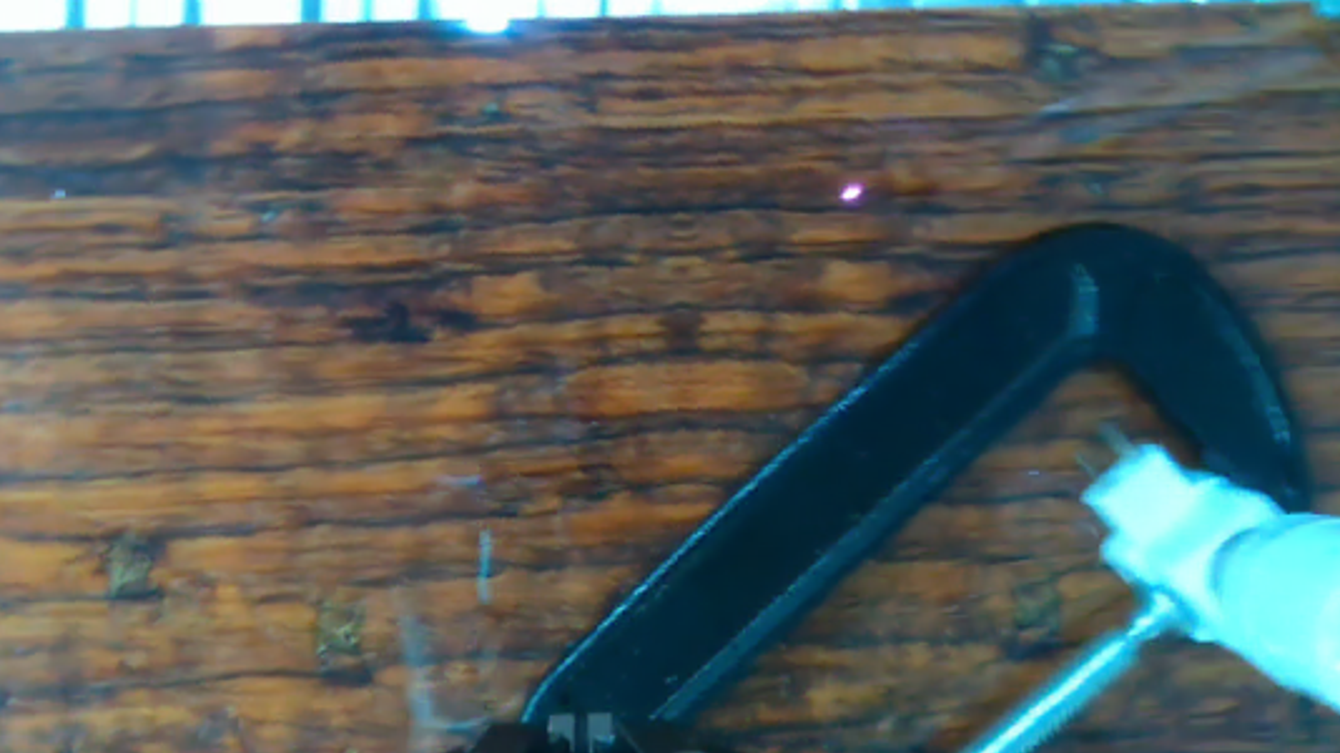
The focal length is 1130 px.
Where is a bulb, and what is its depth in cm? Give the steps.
Position in the image: (1308, 571)
Endpoints: (1304, 515), (1304, 694)
Size in pixels = 694 - 515 = 179 px
Actual size: about 5.2 cm
Depth = focal length * actual size / size in pixels = 1130 * 5.2 / 179 = 32.8 cm
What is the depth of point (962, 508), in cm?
40.0
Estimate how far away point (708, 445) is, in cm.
39.7
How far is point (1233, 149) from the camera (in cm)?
39.2
